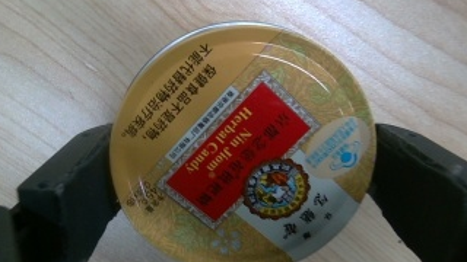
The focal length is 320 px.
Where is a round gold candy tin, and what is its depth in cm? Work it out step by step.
Pixel: (242, 149)
Edges: (111, 148), (374, 148)
Apparent span = 374 − 111 = 263 px
Real span ≈ 5.8 cm
Distance = focal length × real span ÷ apparent span = 320 × 5.8 ÷ 263 = 7.1 cm
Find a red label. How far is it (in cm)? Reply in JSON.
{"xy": [263, 127], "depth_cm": 6.8}
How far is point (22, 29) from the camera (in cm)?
9.3
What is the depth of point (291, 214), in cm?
8.7
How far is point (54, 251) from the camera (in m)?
0.063
